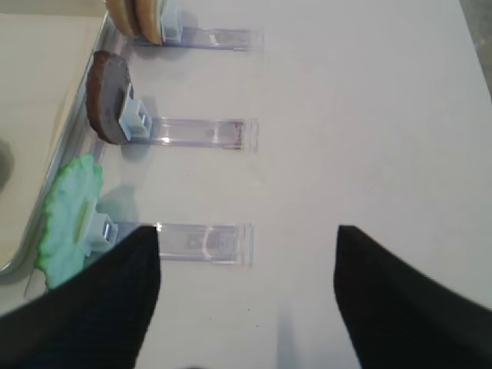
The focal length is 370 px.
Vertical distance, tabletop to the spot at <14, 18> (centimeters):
0
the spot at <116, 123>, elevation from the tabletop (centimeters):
4
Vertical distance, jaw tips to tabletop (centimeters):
22
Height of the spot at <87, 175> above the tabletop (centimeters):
7
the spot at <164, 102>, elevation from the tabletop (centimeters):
0
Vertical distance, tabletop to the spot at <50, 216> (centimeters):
10
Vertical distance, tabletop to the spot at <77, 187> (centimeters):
8
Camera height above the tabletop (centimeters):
34
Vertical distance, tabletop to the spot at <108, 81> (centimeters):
8
